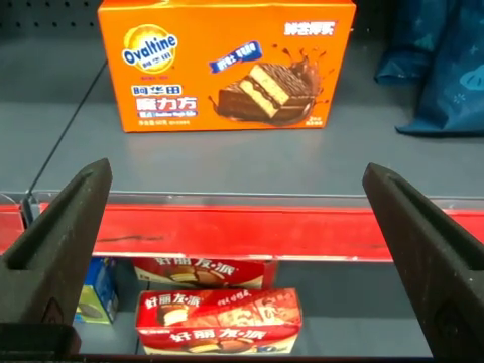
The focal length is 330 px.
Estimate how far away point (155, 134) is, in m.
0.28
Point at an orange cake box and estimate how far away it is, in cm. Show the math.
Pixel: (225, 65)
Opposite edges: (109, 66), (340, 66)
Size in the image = 340 - 109 = 231 px
Actual size: about 17.1 cm
Depth = focal length * actual size / size in the image = 330 * 17.1 / 231 = 24.4 cm
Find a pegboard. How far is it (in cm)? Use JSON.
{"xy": [3, 18], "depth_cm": 43.9}
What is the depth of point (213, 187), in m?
0.23
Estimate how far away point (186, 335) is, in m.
0.47
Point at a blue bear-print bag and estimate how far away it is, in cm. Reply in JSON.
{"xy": [481, 94], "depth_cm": 23.7}
